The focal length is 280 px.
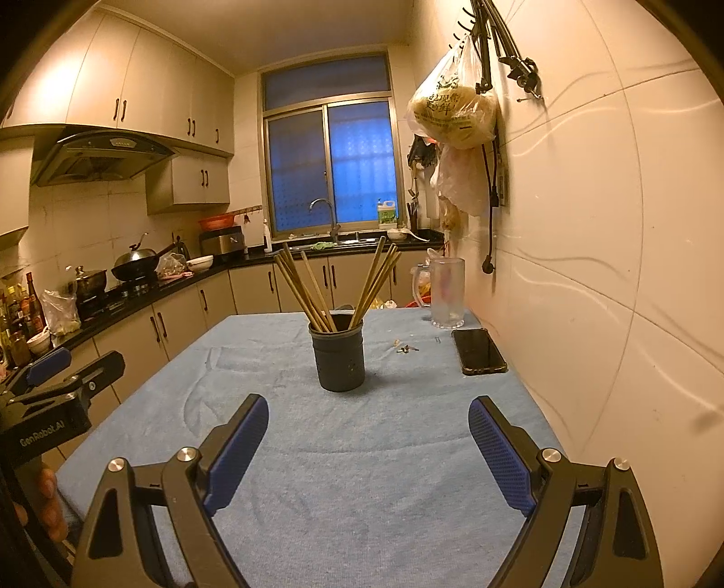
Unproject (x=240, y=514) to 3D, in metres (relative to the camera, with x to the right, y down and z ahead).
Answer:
(-0.124, 0.192, 0.204)

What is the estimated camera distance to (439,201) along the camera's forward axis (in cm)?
120.8

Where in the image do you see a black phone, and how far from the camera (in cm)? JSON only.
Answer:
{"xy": [481, 351], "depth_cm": 47.4}

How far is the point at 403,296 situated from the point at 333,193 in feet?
3.583

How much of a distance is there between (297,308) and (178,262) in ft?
2.807

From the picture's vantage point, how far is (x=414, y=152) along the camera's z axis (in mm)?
1451

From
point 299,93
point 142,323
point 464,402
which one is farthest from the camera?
point 299,93

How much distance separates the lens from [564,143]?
308 mm

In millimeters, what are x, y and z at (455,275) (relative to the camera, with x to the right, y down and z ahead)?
(188, -95, 565)

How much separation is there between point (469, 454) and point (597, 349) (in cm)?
26.3

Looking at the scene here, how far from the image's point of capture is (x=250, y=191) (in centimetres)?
201.8

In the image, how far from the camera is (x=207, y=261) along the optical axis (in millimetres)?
1484

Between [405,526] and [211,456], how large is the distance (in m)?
0.208

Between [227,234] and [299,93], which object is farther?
[299,93]

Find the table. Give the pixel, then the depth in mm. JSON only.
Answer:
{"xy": [362, 452], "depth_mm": 291}

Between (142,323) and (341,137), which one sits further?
(341,137)

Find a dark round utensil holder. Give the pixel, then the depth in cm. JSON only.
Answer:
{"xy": [340, 360], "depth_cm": 39.3}

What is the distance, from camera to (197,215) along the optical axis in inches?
76.73

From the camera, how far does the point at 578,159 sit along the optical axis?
28.9 cm

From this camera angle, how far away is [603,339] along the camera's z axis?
0.985ft

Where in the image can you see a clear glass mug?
(446,292)
